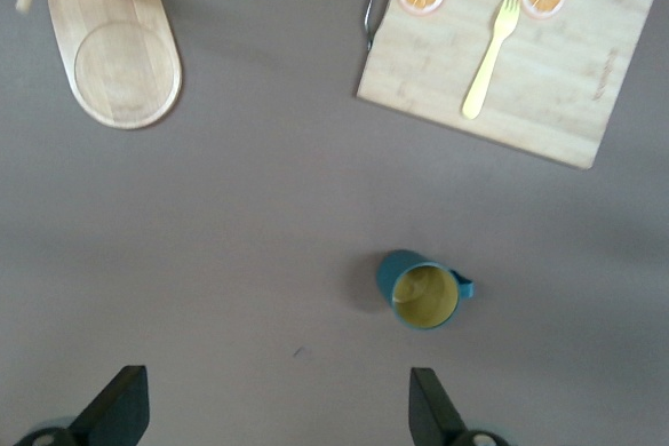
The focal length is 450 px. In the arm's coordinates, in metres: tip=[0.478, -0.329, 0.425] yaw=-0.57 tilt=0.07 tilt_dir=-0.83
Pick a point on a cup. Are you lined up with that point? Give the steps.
Cup: at (423, 292)
Where the gripper would land: (276, 238)
Gap right in the picture ≈ 0.189 m
Gap up in the picture ≈ -0.072 m
Picture right, in the arm's axes = (cos(yaw), sin(yaw)) = (cos(-0.57), sin(-0.57)) = (0.842, -0.540)
Picture up, in the arm's axes = (-sin(yaw), cos(yaw)) = (0.540, 0.842)
Move = gap right × picture right + gap up × picture up = 0.189 × (0.842, -0.540) + (-0.072) × (0.540, 0.842) = (0.120, -0.163) m
New position = tip + move = (0.478, -0.329) + (0.120, -0.163) = (0.598, -0.492) m
Distance to move = √(0.120² + (-0.163)²) = 0.202 m
Lined up (within 0.02 m)? 0.202 ≥ 0.02, so no
